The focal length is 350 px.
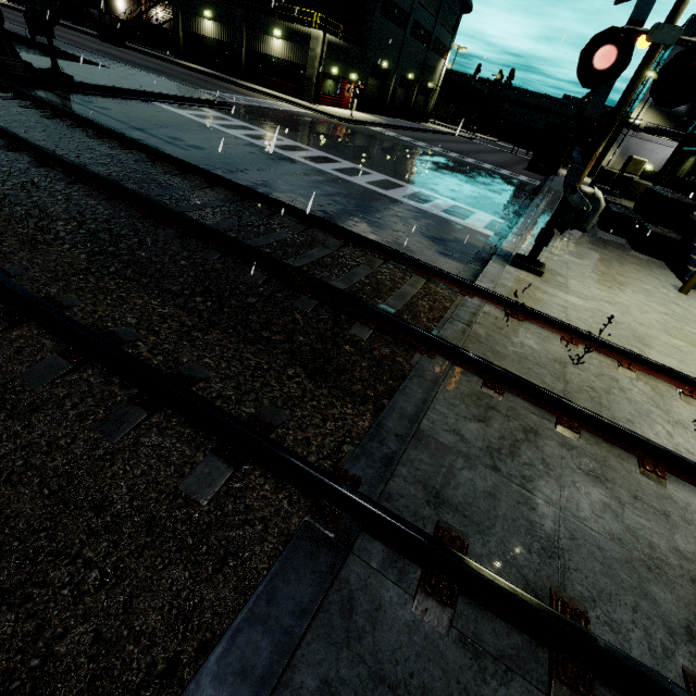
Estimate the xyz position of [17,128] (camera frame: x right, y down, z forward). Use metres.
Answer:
(-6.82, -4.53, 7.19)

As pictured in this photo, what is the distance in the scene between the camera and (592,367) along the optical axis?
15.6 ft

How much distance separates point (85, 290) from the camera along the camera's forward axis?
12.1ft

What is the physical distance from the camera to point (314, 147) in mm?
14898

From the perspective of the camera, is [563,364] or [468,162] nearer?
[563,364]

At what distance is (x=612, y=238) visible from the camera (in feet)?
42.8

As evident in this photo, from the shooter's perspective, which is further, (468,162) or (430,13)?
(430,13)

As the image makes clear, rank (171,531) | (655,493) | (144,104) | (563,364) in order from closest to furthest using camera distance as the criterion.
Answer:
1. (171,531)
2. (655,493)
3. (563,364)
4. (144,104)

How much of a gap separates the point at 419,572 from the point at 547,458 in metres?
1.77

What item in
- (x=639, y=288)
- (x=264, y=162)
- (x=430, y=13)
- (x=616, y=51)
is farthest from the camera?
(x=430, y=13)

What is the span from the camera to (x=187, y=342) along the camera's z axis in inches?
135

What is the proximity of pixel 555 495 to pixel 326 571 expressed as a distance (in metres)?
2.02

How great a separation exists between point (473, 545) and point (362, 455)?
0.96 m

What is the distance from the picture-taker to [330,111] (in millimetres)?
28656

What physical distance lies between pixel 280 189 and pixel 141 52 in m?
38.4

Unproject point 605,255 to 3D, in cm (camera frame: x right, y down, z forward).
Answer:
(777, -281, 1052)

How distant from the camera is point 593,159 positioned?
20.7 ft

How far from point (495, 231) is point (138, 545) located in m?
11.5

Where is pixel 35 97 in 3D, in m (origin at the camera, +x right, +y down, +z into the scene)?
(-7.75, -6.21, 8.62)

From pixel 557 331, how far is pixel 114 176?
317 inches

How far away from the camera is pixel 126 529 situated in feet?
6.60

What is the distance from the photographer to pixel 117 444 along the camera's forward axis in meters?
2.40

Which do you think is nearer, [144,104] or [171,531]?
[171,531]
